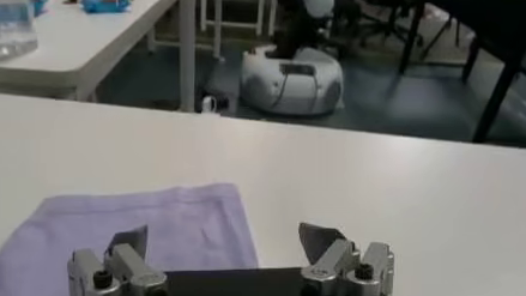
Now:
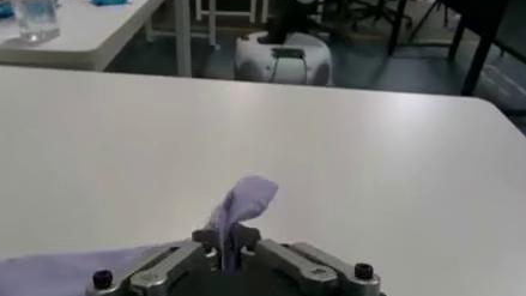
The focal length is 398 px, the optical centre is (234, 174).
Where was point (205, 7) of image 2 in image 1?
[210, 17]
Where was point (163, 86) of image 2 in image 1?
[162, 126]
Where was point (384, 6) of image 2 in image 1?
[394, 23]
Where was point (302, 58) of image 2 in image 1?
[313, 75]
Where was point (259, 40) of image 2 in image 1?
[266, 54]
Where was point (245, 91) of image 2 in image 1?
[272, 137]
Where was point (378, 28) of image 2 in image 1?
[387, 45]
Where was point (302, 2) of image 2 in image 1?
[313, 17]
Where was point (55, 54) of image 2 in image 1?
[29, 73]
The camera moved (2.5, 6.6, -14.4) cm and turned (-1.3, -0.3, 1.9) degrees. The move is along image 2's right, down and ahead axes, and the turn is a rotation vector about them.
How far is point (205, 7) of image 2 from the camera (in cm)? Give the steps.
Same point in image 1: (210, 17)
Lens distortion: small
Without the rotation = (210, 17) rotated by (1.3, 0.3, -1.9) degrees = (206, 7)
Shift in x = 206 - 205 = 1 px, too small to triangulate
Estimated depth: about 389.0 cm
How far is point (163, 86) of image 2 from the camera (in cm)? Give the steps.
Same point in image 1: (162, 126)
Lens distortion: small
Without the rotation = (162, 126) rotated by (1.3, 0.3, -1.9) degrees = (162, 119)
Shift in y = 119 - 86 = 33 px
Pixels from centre = 119 - 174 = -55 px
Depth = (focal length * move down - pixels from centre * move ahead) / shift = (398 * 6.6 - (-55) * (-14.4)) / 33 = (2626.8 - 792) / 33 = 1834.8 / 33 = 55.6 cm
